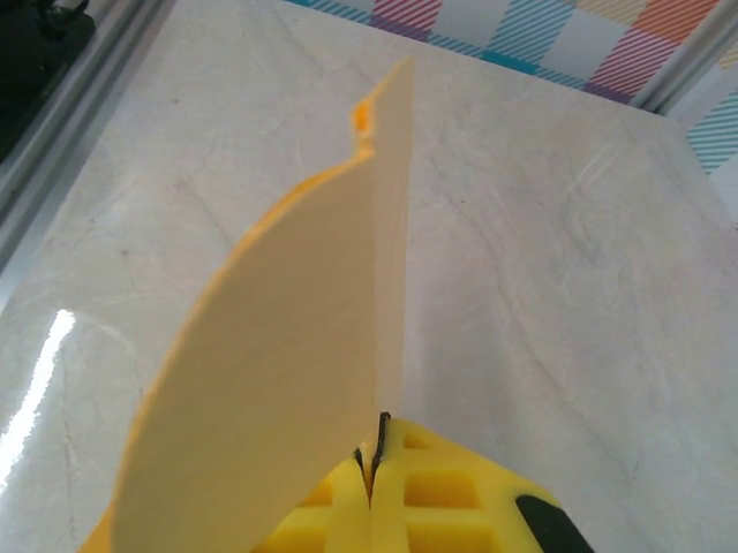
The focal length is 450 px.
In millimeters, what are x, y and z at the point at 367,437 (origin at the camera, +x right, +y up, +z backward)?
(1, -27, -76)

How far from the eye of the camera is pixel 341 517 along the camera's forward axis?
58 mm

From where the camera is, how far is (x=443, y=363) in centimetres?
34.1

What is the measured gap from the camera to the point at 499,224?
0.44 metres

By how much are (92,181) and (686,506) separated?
50.6cm

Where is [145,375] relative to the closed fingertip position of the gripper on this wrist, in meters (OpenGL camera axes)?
(-0.136, -0.025, -0.185)

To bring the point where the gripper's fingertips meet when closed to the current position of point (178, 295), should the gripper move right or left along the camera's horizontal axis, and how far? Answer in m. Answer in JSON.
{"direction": "left", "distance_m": 0.129}

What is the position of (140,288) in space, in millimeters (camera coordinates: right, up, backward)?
(-152, -7, -307)

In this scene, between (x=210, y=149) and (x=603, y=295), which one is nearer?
(x=210, y=149)

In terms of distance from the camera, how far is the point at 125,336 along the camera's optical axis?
28.7 cm

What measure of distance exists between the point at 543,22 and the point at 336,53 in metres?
0.31

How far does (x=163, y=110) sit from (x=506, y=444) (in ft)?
1.30

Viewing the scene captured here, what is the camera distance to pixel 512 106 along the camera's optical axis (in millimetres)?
566

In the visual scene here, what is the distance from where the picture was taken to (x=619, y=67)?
26.46 inches

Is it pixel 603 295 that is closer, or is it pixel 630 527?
pixel 630 527

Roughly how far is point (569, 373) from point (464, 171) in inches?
8.84

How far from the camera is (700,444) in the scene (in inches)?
14.35

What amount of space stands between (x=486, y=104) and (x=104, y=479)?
53.2 cm

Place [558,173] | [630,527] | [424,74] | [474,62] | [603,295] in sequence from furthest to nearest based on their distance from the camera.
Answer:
[474,62], [424,74], [558,173], [603,295], [630,527]

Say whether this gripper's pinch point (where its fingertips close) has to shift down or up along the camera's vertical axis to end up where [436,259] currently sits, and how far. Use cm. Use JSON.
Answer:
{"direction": "up", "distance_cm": 5.1}

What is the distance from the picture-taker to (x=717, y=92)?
61.5cm

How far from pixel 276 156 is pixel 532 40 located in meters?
0.46

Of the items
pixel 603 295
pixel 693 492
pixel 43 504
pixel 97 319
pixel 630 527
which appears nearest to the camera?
pixel 43 504

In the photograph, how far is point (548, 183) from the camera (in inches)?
19.63

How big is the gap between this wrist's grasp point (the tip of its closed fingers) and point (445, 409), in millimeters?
242

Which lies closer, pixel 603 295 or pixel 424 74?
pixel 603 295

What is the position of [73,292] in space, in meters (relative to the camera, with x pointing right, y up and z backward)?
(-0.189, -0.009, -0.293)
